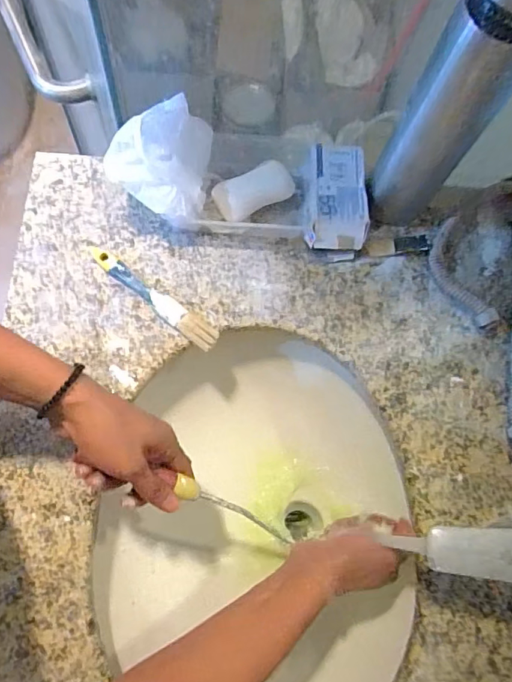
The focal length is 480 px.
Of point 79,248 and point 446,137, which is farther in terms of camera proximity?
point 79,248

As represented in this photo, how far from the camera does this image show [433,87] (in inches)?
17.28

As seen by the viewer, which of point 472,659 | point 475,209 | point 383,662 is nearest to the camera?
point 472,659

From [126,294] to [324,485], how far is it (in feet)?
1.113

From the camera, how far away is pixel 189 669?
0.357m

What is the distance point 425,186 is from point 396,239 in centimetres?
6.8

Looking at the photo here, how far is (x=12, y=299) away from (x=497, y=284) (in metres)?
0.543

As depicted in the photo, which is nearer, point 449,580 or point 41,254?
point 449,580

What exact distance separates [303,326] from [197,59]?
1556 millimetres

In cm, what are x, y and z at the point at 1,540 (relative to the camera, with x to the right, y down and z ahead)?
(-24.9, 19.5, 43.5)

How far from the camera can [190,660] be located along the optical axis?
36.6 centimetres

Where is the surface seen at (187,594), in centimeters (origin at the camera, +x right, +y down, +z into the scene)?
(-8.1, 30.0, 53.7)

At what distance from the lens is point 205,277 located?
54.4 centimetres

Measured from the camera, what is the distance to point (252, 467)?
59.9cm

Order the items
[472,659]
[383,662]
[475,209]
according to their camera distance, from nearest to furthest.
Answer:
[472,659] < [383,662] < [475,209]

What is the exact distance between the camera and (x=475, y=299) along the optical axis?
563 mm

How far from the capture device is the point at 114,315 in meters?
0.519

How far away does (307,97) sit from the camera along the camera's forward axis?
1538 mm

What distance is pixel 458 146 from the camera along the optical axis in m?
0.469

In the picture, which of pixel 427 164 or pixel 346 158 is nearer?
pixel 427 164

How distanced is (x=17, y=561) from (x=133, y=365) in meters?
0.223

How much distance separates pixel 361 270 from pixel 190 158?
0.743 ft

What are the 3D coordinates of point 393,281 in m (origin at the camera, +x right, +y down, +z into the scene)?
(0.154, -0.066, 0.562)
